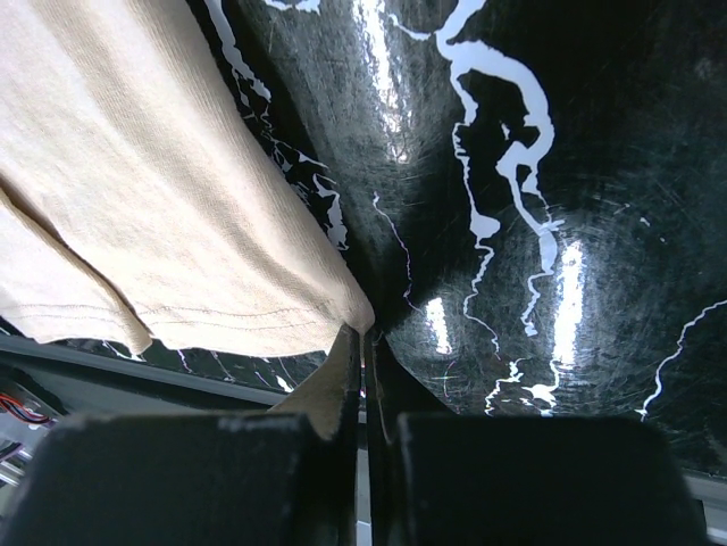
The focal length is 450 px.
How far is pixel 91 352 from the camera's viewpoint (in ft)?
0.909

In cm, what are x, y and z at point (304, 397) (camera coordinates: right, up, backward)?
(-1.2, -2.3, -8.7)

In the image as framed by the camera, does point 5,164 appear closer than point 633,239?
No

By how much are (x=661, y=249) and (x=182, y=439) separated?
100 mm

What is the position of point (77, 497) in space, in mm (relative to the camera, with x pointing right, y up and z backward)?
(-20, -15, -31)

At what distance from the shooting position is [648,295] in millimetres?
104

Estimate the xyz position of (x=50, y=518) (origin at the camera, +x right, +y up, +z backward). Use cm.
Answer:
(-2.1, -1.6, -3.0)

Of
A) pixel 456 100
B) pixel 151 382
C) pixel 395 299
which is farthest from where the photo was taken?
pixel 151 382

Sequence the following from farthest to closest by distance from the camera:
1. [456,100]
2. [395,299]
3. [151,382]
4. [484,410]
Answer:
[151,382] → [484,410] → [395,299] → [456,100]

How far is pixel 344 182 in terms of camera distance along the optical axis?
0.362 ft

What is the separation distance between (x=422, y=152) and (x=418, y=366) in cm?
8.5

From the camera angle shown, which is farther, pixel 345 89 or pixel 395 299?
pixel 395 299

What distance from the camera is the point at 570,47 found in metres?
0.074

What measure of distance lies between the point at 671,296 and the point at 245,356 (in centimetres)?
15.9

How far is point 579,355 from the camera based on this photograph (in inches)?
4.96

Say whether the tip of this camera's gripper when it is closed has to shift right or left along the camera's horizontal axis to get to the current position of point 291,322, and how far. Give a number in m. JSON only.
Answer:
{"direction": "left", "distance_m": 0.024}

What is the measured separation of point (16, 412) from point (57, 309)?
321 millimetres

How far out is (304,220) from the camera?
4.59 inches

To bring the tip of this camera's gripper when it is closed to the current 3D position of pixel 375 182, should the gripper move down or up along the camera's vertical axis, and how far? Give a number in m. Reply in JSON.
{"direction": "up", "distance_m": 0.042}

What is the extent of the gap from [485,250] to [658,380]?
0.209 ft

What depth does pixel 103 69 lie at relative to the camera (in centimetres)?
10.3

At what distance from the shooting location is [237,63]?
0.317 feet

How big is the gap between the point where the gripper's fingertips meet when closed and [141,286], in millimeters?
89

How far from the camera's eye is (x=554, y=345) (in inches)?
4.98

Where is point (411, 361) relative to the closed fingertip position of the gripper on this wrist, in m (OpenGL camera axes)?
(0.017, -0.010, -0.008)

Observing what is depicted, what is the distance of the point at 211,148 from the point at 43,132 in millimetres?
59

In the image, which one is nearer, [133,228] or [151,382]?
[133,228]
